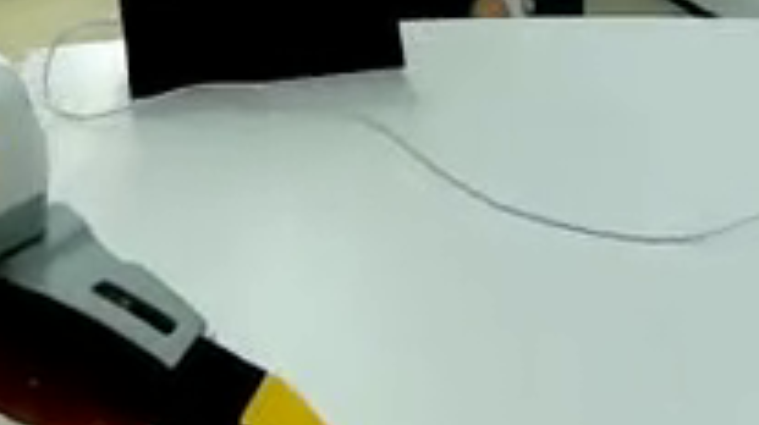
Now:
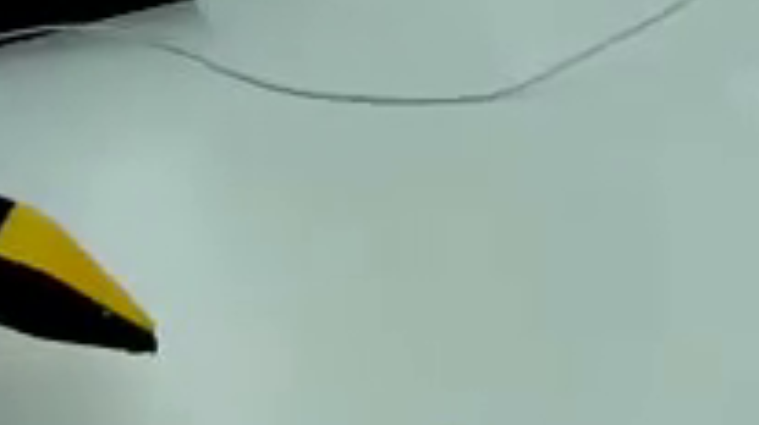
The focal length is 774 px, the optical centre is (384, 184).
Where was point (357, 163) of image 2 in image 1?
[547, 297]
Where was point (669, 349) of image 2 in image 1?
out of view
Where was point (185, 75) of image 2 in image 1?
[388, 159]
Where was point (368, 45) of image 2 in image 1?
[566, 158]
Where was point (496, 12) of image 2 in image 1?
[689, 135]
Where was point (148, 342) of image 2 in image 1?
out of view
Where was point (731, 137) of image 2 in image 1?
out of view
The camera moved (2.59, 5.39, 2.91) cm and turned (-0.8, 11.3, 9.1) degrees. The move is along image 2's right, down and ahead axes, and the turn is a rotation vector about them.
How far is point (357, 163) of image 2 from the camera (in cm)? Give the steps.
In image 1: (547, 297)
Lens distortion: small
Corrected for the turn = (547, 297) rotated by (0.8, -11.3, -9.1) degrees = (407, 269)
Disparity in y = 269 - 163 = 106 px
Pixels from centre = 269 - 184 = 85 px
Depth = (focal length × move down - pixels from centre × move ahead) / disparity = (774 × 5.39 - 85 × 2.91) / 106 = (4171.86 - 247.35) / 106 = 3924.51 / 106 = 37.0 cm
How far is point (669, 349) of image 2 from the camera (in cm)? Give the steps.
In image 1: out of view, so can't triangulate
Depth by eye ≈ 24.8 cm
